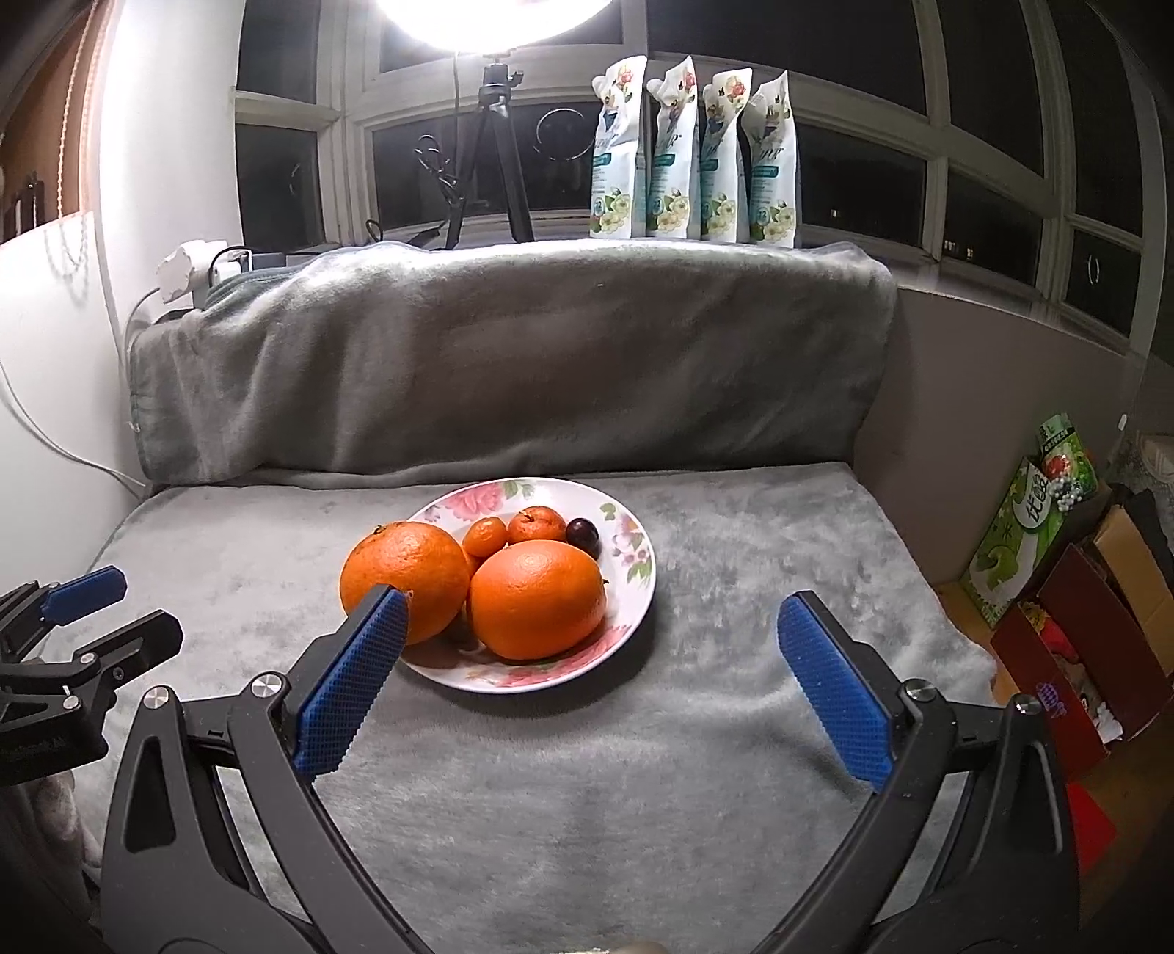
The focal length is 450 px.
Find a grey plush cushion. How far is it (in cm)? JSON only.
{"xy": [670, 796], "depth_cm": 17.0}
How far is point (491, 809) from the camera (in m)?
0.166
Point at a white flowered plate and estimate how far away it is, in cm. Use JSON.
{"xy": [446, 660], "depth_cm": 22.6}
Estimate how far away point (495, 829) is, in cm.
15.7
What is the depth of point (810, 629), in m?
0.096
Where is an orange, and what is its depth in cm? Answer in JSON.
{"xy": [536, 597], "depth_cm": 21.6}
